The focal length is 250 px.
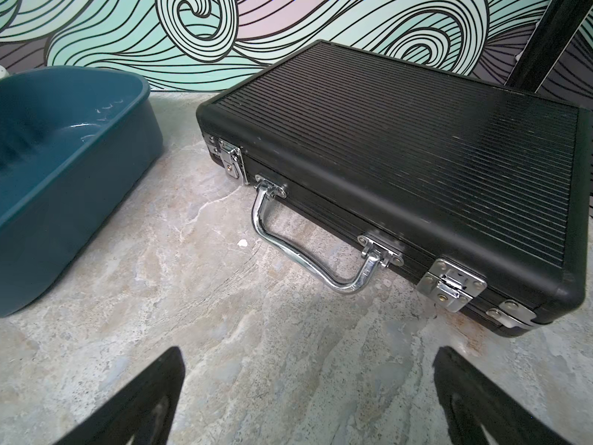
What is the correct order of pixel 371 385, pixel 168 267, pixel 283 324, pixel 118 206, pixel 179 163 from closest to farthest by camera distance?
pixel 371 385 → pixel 283 324 → pixel 168 267 → pixel 118 206 → pixel 179 163

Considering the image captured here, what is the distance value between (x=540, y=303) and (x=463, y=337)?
53 mm

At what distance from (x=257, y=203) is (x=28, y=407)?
18.6 cm

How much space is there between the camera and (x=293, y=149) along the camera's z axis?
19.8cm

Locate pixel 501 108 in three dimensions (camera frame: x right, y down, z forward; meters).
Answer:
(0.189, -0.098, 0.225)

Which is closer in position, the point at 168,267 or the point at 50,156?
the point at 168,267

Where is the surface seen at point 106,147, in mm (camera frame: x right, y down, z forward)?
(-163, -60, 217)

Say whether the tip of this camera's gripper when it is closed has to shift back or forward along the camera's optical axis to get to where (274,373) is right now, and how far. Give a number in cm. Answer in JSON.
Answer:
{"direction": "forward", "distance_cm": 6.5}

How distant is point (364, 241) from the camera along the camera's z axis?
0.602 feet

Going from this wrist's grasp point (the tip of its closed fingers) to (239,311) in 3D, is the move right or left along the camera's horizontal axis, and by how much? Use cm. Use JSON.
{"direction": "left", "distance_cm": 4.5}

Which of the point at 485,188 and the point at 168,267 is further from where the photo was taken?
the point at 168,267

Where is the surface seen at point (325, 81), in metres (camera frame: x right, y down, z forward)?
(0.031, -0.138, 0.260)

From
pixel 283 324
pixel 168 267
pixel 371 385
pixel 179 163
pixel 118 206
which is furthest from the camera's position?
pixel 179 163

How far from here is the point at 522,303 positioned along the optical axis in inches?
5.35

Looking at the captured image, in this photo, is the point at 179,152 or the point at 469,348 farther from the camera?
the point at 179,152

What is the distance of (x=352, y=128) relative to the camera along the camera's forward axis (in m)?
0.213

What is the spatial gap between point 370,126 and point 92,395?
10.45 inches

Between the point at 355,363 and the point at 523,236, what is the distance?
12.5 cm

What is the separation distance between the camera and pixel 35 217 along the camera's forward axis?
6.74 inches

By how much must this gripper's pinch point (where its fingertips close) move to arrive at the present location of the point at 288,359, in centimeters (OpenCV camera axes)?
(-0.7, 3.4, 7.0)

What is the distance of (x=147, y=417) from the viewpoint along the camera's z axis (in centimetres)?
8.2

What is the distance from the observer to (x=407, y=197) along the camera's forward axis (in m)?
0.167

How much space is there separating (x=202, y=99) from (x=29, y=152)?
0.703ft

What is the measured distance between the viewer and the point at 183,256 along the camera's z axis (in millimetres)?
216

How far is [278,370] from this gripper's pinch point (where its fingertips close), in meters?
0.078

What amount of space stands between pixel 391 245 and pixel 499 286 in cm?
6.1

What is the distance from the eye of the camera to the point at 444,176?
0.583 ft
